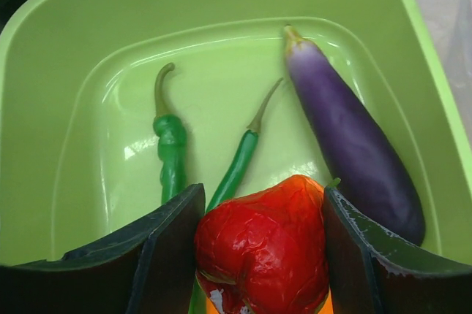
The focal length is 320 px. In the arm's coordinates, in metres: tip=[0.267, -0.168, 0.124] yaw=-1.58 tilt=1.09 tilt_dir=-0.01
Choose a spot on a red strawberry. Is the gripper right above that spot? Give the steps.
Red strawberry: pixel (266, 244)
Spot straight below the gripper: (264, 192)
Offset right in the picture ≈ 0.003 m
Offset up in the picture ≈ -0.021 m
Picture right, in the arm's axes = (cos(yaw), sin(yaw)) = (cos(-1.58), sin(-1.58)) = (-0.009, -1.000)
Picture up, in the arm's axes = (-sin(yaw), cos(yaw)) = (1.000, -0.009)
Move = offset right × picture right + offset up × picture up = 0.003 × (-0.009, -1.000) + (-0.021) × (1.000, -0.009) = (-0.021, -0.003) m
Goal = tip + move = (0.267, -0.168) + (-0.021, -0.003) = (0.246, -0.171) m
Length of the move = √((-0.021)² + (-0.003)²) = 0.021 m
Lined up (within 0.02 m)? 0.021 ≥ 0.02, so no
